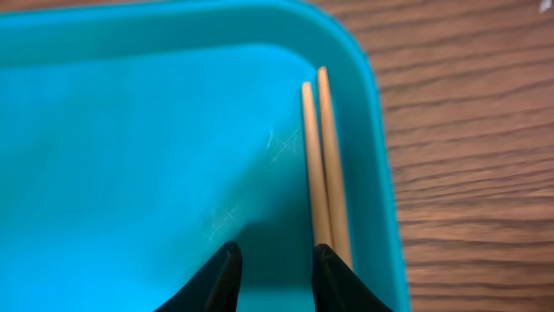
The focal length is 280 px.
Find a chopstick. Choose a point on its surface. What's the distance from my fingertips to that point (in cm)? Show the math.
Where the fingertips would meet: pixel (274, 256), depth: about 9.5 cm
Chopstick: pixel (327, 178), depth: about 11.6 cm
Forward = object depth - fingertip depth = 11.6 - 9.5 = 2.1 cm
Right of the fingertips: about 2.1 cm
Down from the fingertips: about -2.5 cm
Total distance = sqrt(forward^2 + right^2 + down^2) = sqrt(2.1^2 + 2.1^2 + (-2.5)^2) = 3.9 cm
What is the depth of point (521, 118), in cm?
12.8
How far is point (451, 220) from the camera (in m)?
0.123
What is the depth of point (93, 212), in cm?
12.0
